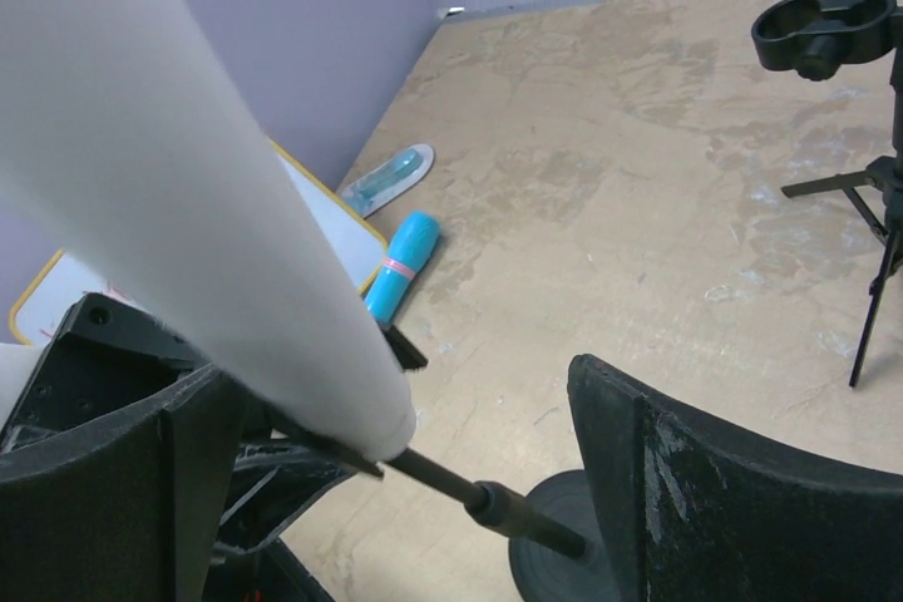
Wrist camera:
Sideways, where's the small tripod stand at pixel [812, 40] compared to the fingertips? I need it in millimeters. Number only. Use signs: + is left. -179
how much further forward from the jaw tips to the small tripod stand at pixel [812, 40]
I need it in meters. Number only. 0.162
